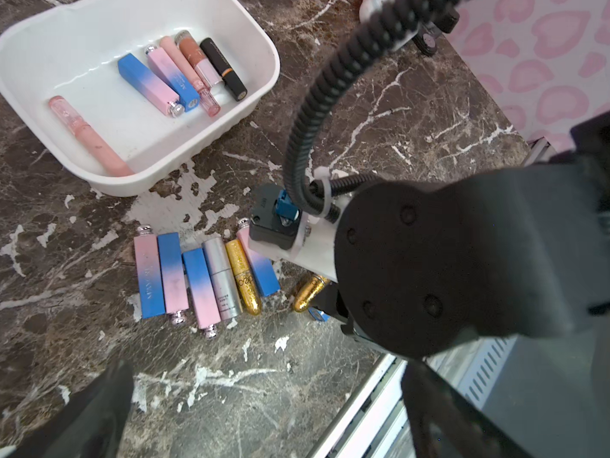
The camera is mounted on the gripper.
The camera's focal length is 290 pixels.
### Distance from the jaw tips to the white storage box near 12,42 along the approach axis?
21.2 cm.

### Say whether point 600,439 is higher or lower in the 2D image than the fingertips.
Lower.

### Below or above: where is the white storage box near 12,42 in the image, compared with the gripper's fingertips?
Above.

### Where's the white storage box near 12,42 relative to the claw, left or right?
Left.

